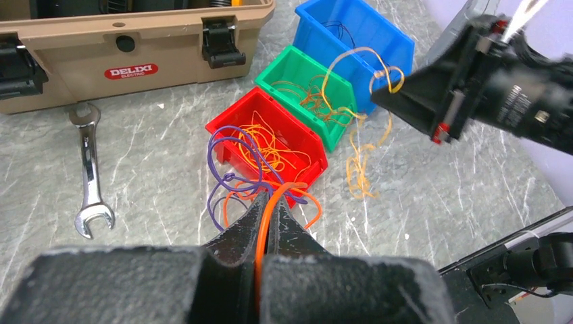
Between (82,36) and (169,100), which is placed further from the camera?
(169,100)

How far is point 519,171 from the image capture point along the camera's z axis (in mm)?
665

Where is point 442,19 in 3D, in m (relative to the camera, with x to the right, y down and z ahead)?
(0.465, -0.428, 0.858)

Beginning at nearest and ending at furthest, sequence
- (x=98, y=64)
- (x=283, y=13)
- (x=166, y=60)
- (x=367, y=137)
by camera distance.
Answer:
(x=98, y=64) → (x=166, y=60) → (x=367, y=137) → (x=283, y=13)

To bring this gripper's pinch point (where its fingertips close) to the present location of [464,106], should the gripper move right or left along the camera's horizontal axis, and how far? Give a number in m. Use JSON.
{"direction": "right", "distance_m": 0.150}

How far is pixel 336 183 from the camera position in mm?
540

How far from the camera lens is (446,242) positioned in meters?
0.542

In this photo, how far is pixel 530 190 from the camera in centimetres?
64.8

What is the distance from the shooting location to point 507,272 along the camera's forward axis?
20.70 inches

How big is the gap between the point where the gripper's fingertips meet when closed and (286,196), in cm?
31.7

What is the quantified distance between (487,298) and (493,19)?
19.45 inches

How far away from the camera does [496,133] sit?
2.294 feet

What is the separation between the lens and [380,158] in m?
0.587

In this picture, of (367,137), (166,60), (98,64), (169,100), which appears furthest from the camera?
(367,137)

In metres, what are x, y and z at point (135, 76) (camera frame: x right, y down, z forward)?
(-0.246, -0.143, 0.474)

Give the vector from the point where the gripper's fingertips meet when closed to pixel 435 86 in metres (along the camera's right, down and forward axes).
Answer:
(0.143, -0.088, 0.116)

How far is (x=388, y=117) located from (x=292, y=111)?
252mm

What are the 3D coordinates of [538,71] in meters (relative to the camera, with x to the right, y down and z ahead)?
(0.183, -0.067, 0.209)

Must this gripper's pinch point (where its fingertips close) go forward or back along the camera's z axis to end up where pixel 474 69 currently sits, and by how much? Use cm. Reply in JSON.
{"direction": "forward", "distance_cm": 7.9}

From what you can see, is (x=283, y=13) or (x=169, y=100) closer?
(x=169, y=100)

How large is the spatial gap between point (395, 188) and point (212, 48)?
0.413 meters

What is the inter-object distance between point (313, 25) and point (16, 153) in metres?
0.530

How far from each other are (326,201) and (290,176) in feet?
0.255

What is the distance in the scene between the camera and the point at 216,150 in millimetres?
486

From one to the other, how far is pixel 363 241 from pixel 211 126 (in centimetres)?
32.0

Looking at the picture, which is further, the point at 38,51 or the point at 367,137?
the point at 367,137

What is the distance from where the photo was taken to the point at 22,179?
1.382ft
